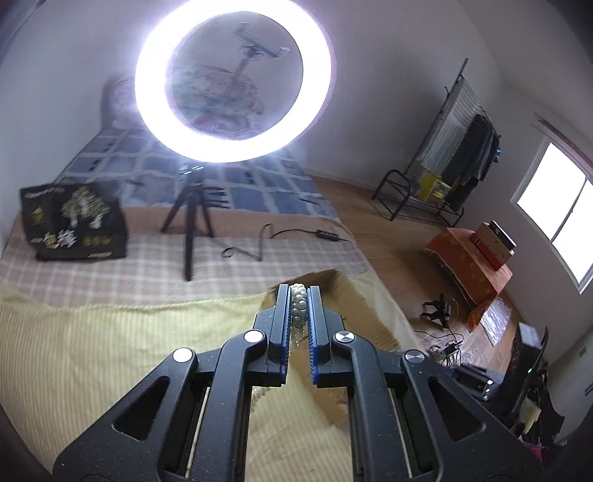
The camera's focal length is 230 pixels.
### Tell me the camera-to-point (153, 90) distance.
0.20 m.

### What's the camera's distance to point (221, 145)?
0.30 m.

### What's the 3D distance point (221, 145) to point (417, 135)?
2.26 m.

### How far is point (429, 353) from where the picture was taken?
0.86 m.

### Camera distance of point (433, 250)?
1.56 m.

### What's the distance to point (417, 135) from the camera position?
1.92 m.

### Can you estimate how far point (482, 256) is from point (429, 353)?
1.08 m.

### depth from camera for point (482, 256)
1.39 m.

